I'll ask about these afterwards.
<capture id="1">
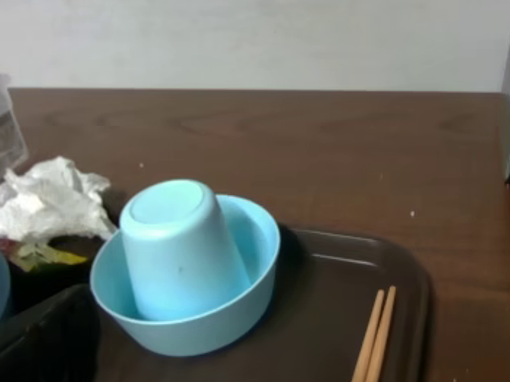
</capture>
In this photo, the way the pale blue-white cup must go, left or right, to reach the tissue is left.
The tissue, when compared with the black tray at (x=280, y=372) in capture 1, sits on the left.
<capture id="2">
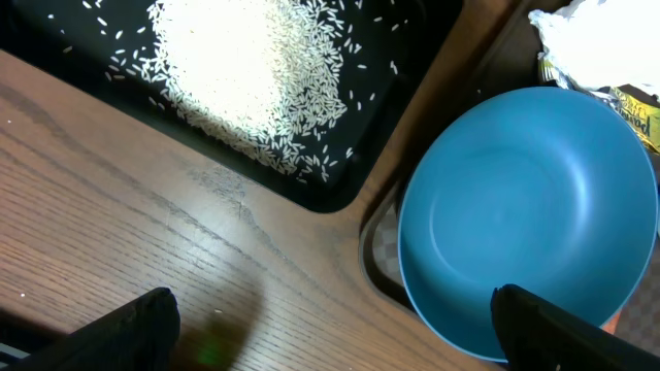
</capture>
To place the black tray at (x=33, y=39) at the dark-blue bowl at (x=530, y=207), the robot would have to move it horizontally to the right in the image.
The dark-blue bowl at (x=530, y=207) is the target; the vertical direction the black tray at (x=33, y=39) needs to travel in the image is down.
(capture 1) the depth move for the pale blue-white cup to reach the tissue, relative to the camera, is farther
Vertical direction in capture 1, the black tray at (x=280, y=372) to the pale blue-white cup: up.
